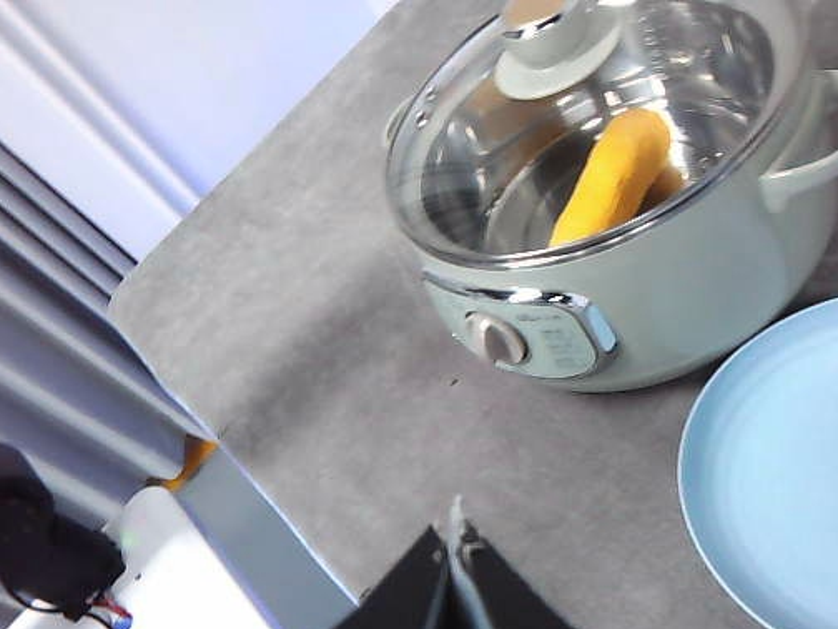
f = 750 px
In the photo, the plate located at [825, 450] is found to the right of the gripper.
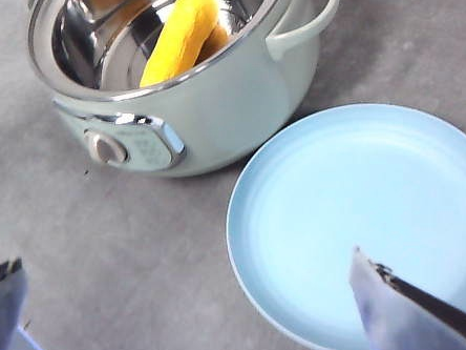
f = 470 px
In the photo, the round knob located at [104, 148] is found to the left of the gripper.
